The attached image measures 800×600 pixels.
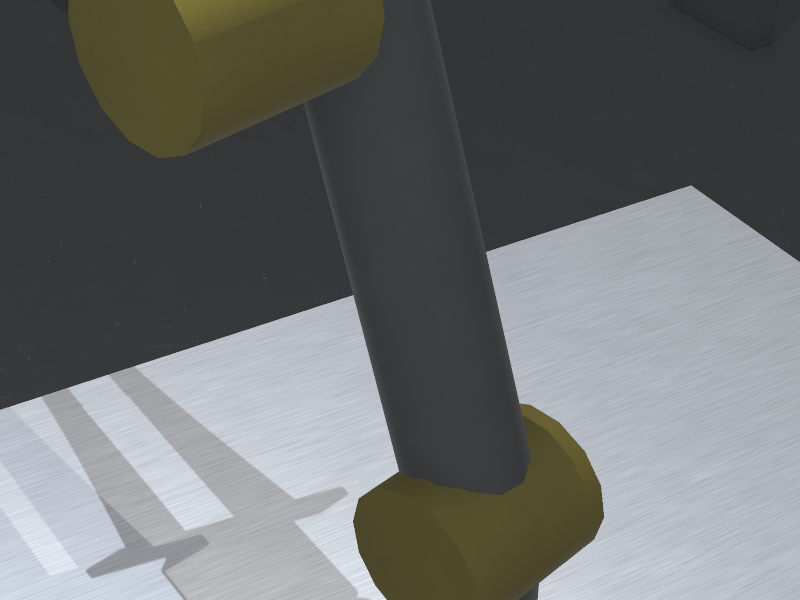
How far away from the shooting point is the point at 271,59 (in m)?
0.415

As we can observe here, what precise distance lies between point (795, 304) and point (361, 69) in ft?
1.770

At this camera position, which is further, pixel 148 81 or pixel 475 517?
pixel 475 517

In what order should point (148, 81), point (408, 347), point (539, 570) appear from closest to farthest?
point (148, 81), point (408, 347), point (539, 570)

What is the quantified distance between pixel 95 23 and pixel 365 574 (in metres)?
0.381

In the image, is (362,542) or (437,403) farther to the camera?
(362,542)

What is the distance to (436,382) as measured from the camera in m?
0.503

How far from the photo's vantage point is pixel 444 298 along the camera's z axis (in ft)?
1.619

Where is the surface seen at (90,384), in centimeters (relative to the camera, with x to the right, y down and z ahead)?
(-17.7, 4.8, 85.5)

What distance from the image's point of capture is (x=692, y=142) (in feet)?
7.853

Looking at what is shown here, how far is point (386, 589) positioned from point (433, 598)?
0.089 ft

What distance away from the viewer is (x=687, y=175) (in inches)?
90.92

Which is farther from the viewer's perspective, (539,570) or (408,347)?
(539,570)

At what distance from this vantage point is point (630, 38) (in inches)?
106.41

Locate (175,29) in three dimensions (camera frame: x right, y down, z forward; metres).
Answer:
(-0.060, -0.072, 0.399)

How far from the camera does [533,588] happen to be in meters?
0.555

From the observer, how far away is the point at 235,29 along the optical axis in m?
0.404

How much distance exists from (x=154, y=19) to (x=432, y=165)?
11.2 cm

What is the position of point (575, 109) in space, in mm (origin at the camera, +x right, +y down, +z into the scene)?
(291, -316, 2482)

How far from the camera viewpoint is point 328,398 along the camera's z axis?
0.846 m

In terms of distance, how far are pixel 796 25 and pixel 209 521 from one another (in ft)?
7.347

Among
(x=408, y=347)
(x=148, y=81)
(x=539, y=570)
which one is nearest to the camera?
(x=148, y=81)

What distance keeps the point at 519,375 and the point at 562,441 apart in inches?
12.65
